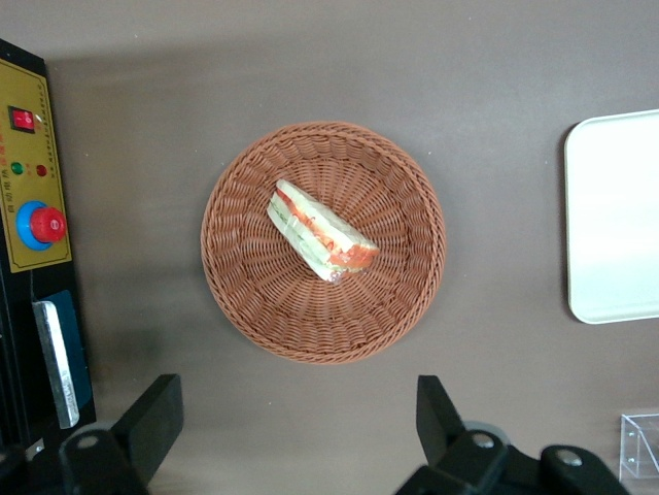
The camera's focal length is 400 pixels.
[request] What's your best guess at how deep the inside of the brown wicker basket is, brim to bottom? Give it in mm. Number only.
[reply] 44
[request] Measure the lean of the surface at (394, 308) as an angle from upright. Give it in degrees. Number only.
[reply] 30
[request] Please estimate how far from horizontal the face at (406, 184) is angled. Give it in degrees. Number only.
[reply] 62
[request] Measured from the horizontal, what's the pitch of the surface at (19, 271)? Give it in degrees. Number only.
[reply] 87
